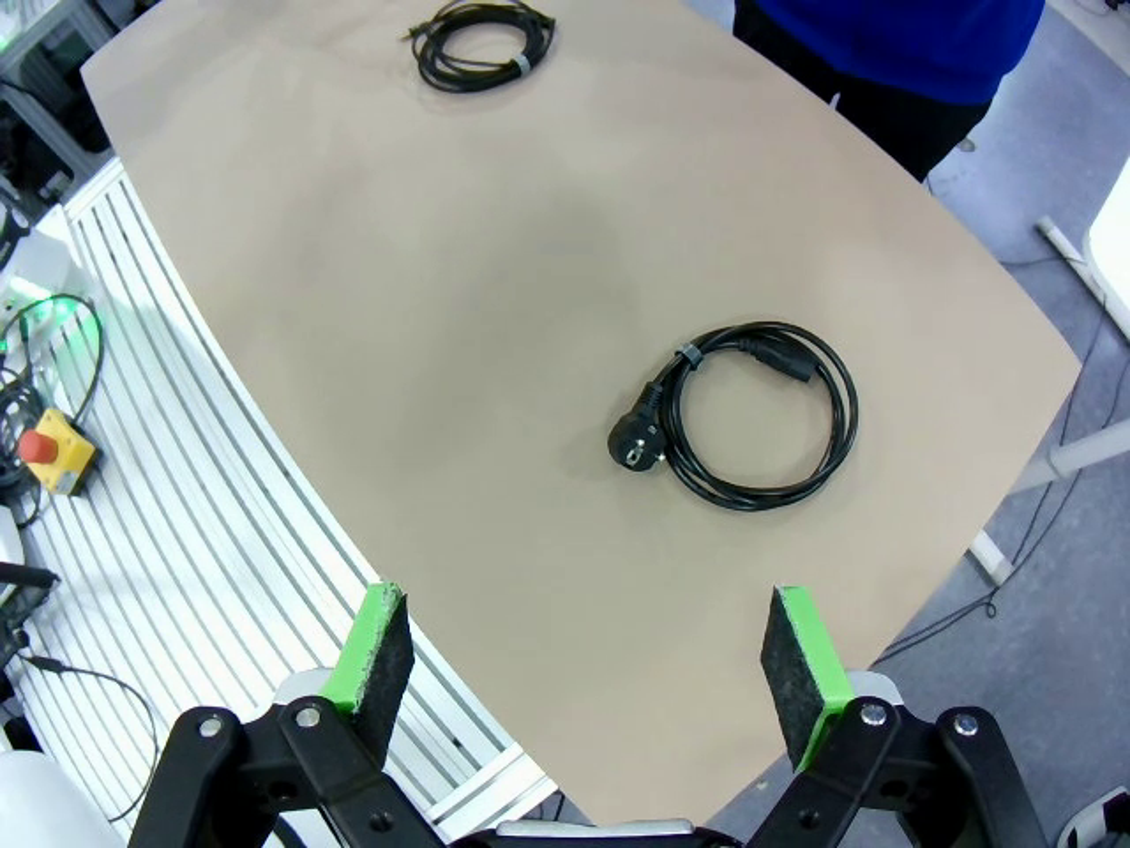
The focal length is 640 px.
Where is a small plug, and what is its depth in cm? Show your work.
Position in the image: (638, 442)
Edges: (615, 426), (659, 426)
Apparent size = 659 - 615 = 44 px
Actual size ≈ 3.0 cm
Depth = focal length · actual size / apparent size = 640 · 3.0 / 44 = 43.6 cm
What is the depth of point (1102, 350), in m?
1.408
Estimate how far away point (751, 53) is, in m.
0.570
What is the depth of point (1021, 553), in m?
1.281
